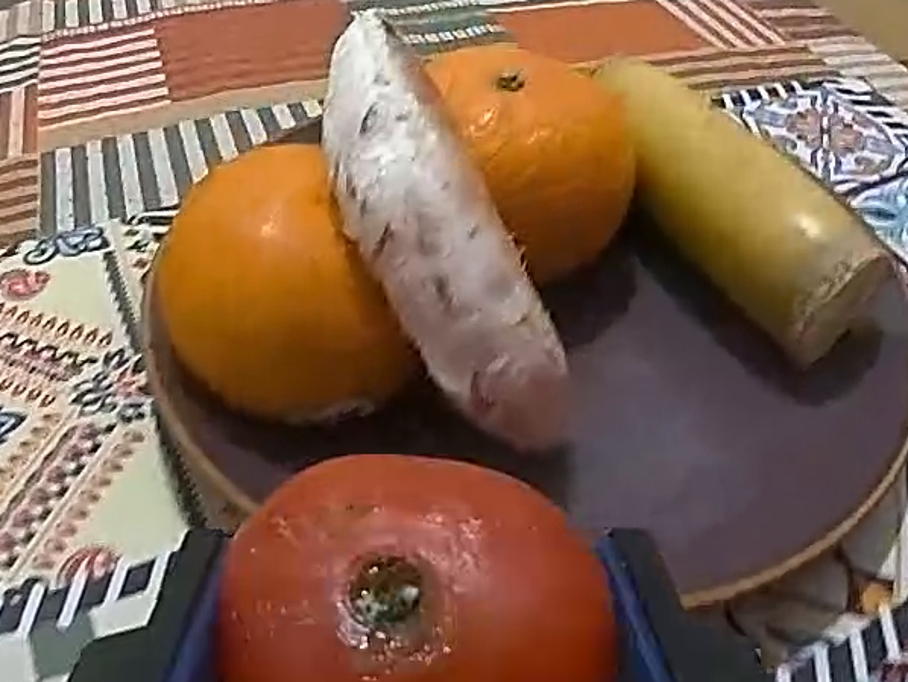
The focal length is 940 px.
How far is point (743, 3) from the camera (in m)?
0.904
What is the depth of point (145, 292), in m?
0.254
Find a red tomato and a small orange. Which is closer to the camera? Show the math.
Red tomato: at (416, 622), depth ≈ 9.1 cm
Small orange: at (542, 128), depth ≈ 21.5 cm
Depths: 9.1 < 21.5
Answer: red tomato
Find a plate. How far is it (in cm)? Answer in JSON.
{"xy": [720, 450], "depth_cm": 20.4}
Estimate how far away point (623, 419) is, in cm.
21.4
